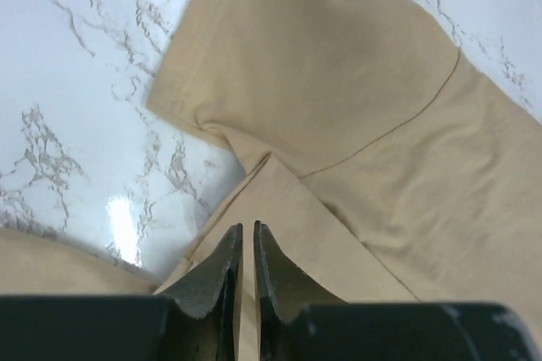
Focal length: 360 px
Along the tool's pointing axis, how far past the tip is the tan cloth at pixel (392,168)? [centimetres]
8.9 centimetres.
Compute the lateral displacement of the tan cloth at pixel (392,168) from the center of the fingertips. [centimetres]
9.9 centimetres to the right.
